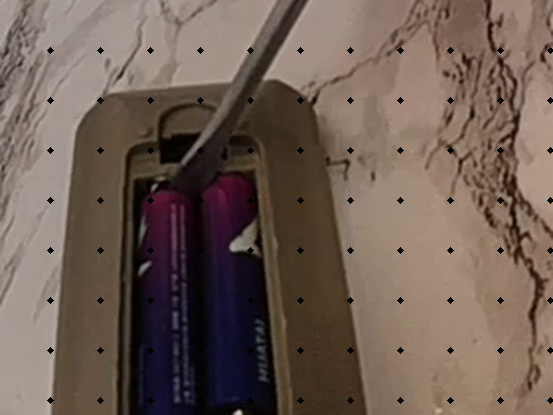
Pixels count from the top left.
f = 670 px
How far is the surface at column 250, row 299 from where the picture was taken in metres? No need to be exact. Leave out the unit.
0.10
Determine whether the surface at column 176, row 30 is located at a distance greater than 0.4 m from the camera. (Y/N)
N
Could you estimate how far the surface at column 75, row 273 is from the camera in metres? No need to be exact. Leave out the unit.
0.11
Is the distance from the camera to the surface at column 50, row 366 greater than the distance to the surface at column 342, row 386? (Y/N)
Y
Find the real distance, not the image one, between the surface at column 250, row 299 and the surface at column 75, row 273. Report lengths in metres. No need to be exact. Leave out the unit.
0.03
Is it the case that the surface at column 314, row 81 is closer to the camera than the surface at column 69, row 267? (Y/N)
N
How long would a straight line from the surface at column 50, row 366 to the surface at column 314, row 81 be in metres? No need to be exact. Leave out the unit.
0.09
